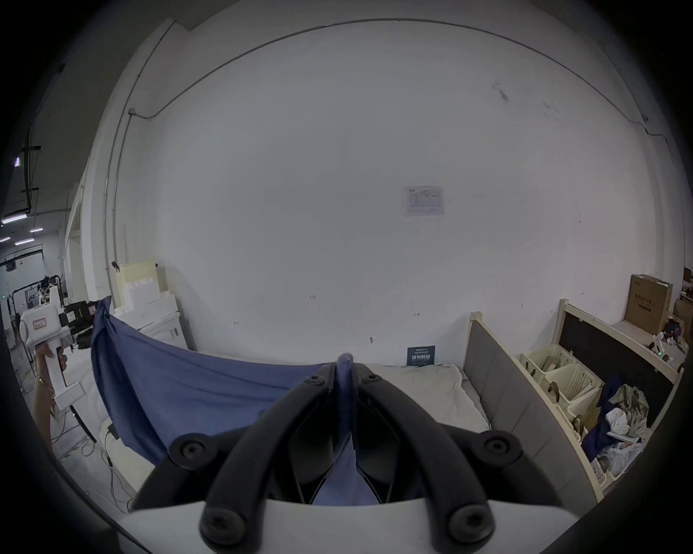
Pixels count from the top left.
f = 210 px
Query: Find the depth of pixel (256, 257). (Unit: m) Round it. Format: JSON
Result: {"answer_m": 1.23}
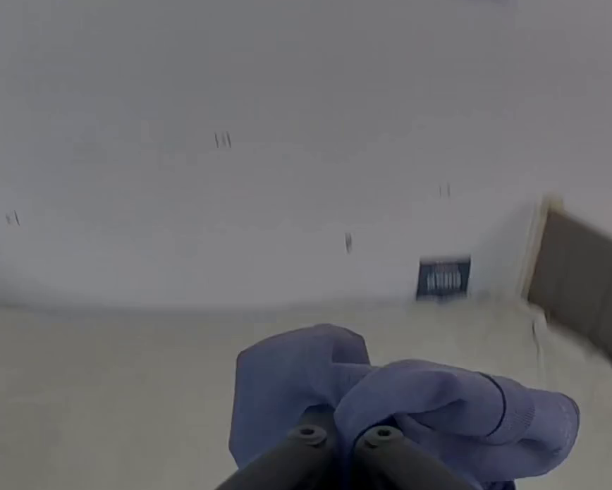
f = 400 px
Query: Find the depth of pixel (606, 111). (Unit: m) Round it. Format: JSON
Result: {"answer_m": 0.99}
